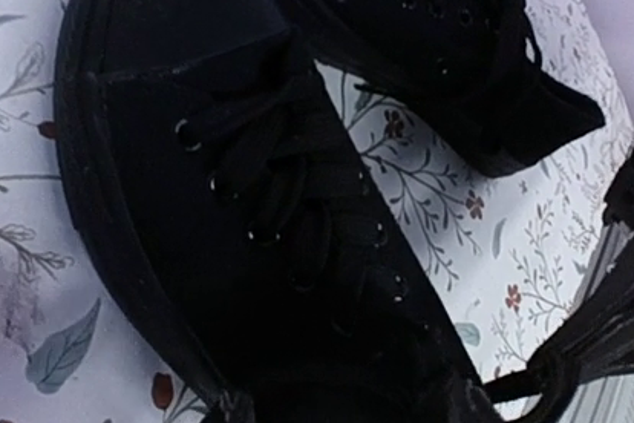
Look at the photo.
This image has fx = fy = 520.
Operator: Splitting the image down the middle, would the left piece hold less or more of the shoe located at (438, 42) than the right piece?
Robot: less
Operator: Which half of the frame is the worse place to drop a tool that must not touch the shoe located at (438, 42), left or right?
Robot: right
